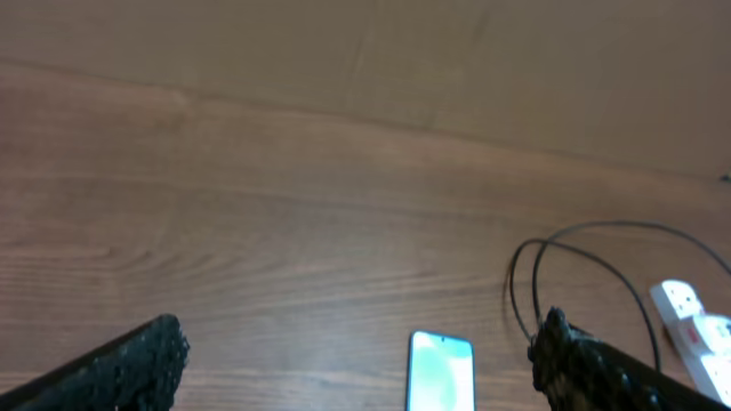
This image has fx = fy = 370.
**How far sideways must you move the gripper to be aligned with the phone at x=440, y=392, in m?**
Right 0.079 m

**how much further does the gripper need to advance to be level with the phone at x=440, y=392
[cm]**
Approx. 19.6 cm

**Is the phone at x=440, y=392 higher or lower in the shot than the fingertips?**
Lower

